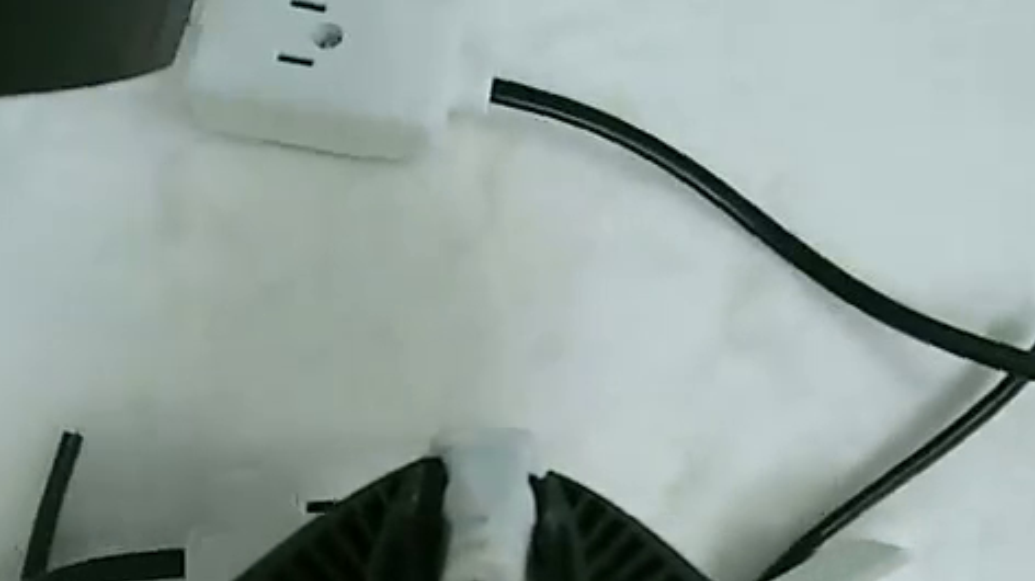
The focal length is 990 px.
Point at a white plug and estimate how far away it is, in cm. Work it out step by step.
Position in the image: (483, 518)
Opposite edges: (445, 537), (530, 536)
Span in the image = √((530 − 445)² + (537 − 536)²) = 85 px
True span ≈ 1.1 cm
Depth = focal length × true span ÷ span in the image = 990 × 1.1 ÷ 85 = 12.8 cm
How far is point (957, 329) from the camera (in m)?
0.190
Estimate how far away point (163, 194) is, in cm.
19.2
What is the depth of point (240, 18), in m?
0.187
